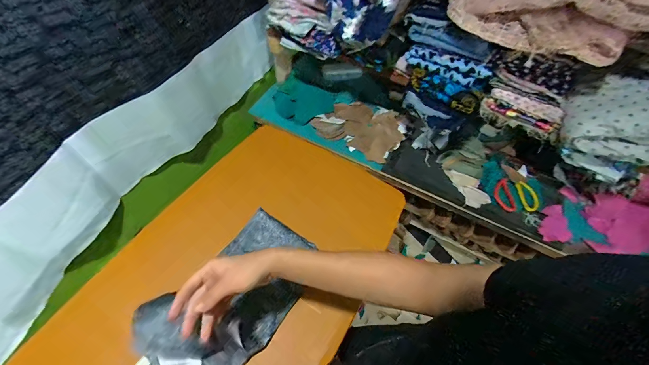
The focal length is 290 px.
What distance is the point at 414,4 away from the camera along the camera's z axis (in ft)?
2.14

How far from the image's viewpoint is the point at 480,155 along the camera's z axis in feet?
3.04

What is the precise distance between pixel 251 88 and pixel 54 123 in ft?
2.15

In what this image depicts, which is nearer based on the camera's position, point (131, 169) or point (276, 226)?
point (276, 226)

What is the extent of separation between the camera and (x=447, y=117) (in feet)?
2.37

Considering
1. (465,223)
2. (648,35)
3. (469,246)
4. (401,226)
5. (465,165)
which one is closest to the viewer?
(648,35)

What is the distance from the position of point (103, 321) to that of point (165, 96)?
555mm

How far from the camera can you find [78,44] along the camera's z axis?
0.56 m

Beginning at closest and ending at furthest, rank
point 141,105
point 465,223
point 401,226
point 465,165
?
point 141,105 → point 465,165 → point 465,223 → point 401,226

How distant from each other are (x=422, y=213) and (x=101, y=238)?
1.02 metres

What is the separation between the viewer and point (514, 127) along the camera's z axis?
0.73 metres

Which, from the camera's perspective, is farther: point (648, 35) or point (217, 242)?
point (217, 242)

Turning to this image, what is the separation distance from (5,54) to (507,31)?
0.88 metres

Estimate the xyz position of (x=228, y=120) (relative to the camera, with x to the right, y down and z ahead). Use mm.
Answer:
(-368, -238, 1113)

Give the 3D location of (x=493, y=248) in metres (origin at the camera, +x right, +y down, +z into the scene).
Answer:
(0.617, 0.241, 1.065)

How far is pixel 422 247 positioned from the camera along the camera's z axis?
146.0 centimetres

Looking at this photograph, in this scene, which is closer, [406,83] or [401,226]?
[406,83]

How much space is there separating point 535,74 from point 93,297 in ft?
3.52

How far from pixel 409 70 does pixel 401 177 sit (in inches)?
12.87

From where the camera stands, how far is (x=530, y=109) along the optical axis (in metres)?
0.68

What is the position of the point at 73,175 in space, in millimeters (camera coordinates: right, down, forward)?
(-559, -15, 649)

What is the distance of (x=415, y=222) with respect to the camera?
1.28 m

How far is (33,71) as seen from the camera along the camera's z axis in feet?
1.71
